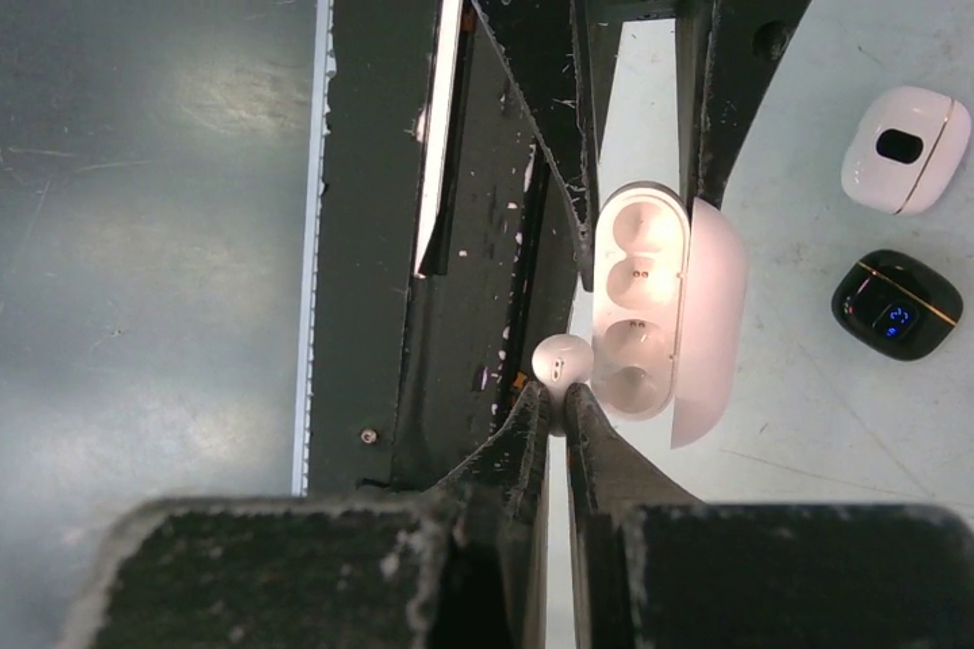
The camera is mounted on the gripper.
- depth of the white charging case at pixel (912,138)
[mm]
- I'd say 250 millimeters.
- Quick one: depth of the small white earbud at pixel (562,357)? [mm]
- 144 millimeters or so.
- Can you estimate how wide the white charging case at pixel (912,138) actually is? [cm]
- It's about 4.5 centimeters across.
